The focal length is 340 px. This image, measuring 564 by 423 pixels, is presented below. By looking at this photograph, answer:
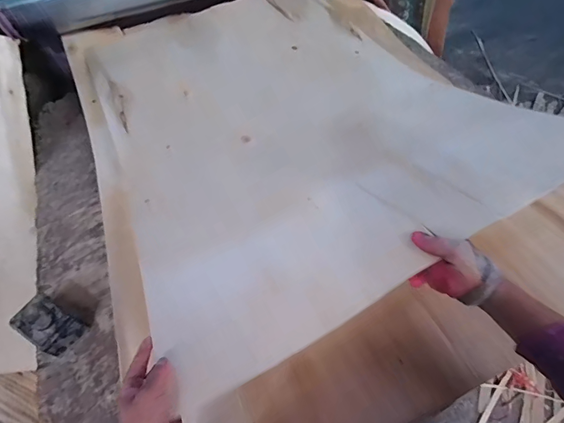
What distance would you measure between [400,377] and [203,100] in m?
0.853

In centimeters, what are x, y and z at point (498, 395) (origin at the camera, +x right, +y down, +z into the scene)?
(78.5, 66.2, 115.8)

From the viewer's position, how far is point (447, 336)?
0.513 m

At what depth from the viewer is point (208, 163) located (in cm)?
79.8

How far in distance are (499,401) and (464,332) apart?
953 mm

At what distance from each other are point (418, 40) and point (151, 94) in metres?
0.964

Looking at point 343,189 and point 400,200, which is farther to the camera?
point 343,189

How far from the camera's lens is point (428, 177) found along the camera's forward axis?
57.0cm

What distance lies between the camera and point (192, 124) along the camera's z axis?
94.0 centimetres

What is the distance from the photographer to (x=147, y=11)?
1312 mm

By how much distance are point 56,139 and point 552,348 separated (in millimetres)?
1284

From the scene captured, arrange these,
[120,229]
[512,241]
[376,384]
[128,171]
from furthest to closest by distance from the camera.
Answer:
1. [128,171]
2. [120,229]
3. [512,241]
4. [376,384]

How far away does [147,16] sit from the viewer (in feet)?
4.353

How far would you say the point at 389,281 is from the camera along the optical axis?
442mm

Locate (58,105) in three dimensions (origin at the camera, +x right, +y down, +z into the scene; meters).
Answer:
(-0.722, -0.344, 1.196)

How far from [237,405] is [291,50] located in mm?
1009

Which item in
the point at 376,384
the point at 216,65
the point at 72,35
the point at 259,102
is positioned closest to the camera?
the point at 376,384

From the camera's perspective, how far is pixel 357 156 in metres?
0.680

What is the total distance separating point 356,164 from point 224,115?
44.8 cm

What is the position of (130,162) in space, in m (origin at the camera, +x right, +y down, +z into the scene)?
(-0.365, -0.119, 0.876)

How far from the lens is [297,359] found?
0.524 metres

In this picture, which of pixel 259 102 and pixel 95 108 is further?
pixel 95 108

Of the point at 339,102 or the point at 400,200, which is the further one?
the point at 339,102
